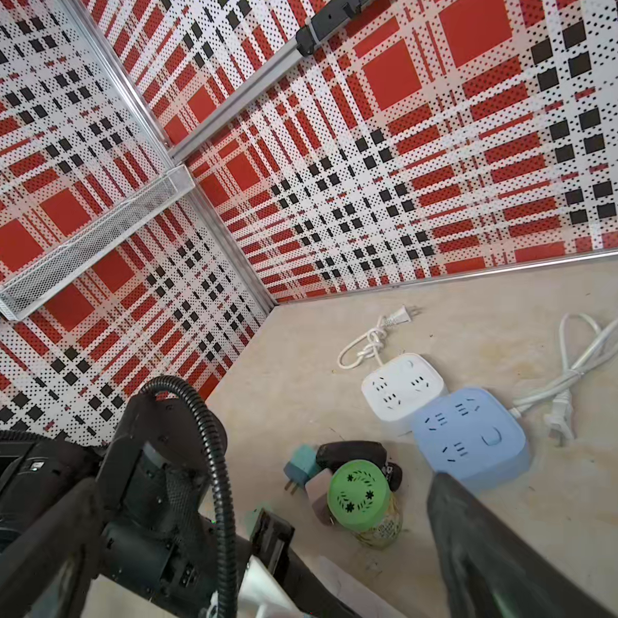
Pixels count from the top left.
Query: how far the white square socket block seen at (404,384) from gripper fingers
(in m)
Result: I estimate 0.431 m.
